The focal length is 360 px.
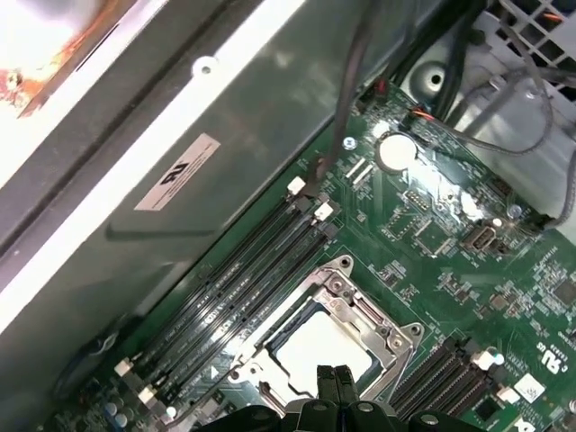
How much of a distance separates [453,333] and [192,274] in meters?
0.156

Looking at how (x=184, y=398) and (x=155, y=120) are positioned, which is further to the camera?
(x=184, y=398)

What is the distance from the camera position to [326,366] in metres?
0.154

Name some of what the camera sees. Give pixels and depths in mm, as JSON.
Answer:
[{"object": "cpu", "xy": [323, 346], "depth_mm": 200}]

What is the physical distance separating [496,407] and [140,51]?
0.219 m

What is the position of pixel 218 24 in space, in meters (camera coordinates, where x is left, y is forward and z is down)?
(0.013, 0.064, -0.035)

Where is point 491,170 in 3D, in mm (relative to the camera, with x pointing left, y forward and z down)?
(-123, 215, -30)

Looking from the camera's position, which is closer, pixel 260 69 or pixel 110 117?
pixel 110 117

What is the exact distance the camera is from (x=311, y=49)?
114mm

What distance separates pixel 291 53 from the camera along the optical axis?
0.340ft

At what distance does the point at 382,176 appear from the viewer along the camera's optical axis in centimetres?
20.8

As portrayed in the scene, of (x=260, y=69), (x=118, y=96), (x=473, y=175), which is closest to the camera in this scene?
(x=118, y=96)

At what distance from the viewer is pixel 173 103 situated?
65 millimetres

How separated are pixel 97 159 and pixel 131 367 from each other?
0.574ft

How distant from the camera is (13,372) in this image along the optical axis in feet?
0.431

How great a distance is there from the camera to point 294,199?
0.661ft

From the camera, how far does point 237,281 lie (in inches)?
8.35

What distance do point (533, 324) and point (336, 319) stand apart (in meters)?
0.111
